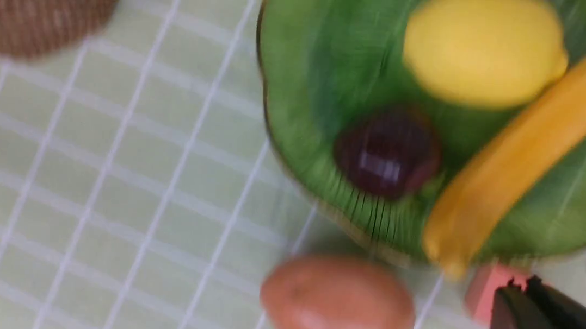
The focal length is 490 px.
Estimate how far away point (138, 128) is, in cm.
35.2
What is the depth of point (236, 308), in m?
0.339
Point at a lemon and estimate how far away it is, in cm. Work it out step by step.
Location: (485, 53)
Edges: (402, 54), (566, 54)
Span in the image = 566 - 402 = 164 px
Real span ≈ 9.2 cm
Distance = focal length × real span / span in the image = 490 × 9.2 / 164 = 27.5 cm
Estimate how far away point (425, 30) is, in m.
0.279
